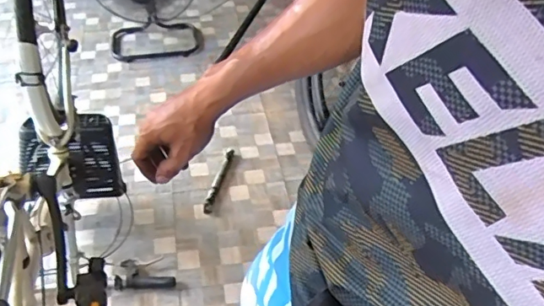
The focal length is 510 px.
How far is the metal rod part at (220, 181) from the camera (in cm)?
178.4
